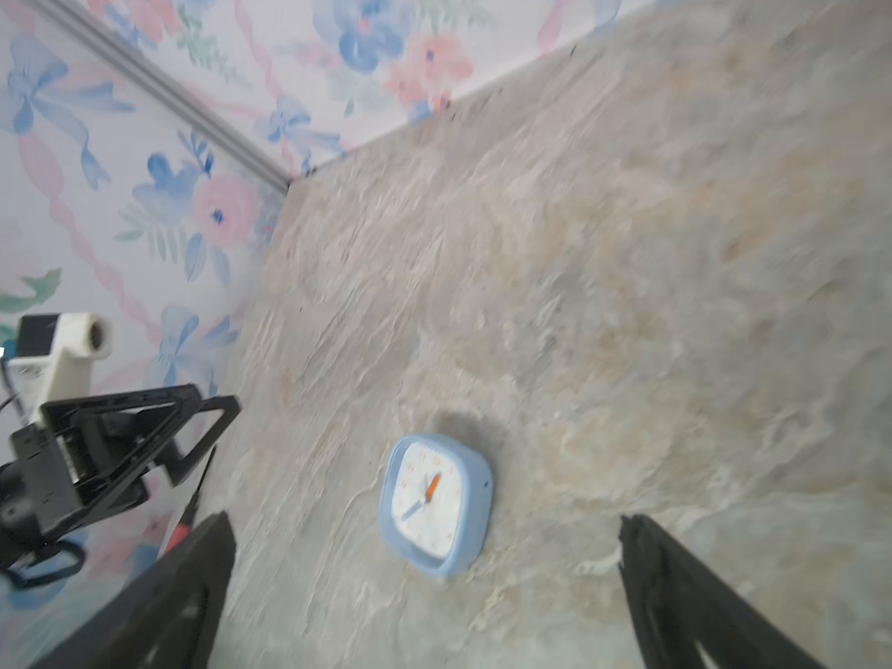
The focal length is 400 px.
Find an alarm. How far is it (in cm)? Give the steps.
Position in the image: (437, 484)
Edge pixels: (382, 494), (489, 515)
Apparent size = √((489 - 382)² + (515 - 494)²) = 109 px
Real size ≈ 9.6 cm
Distance = focal length × real size / apparent size = 400 × 9.6 / 109 = 35.2 cm
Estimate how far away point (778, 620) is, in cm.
22.2
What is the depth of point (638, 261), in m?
0.35
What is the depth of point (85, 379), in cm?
30.7
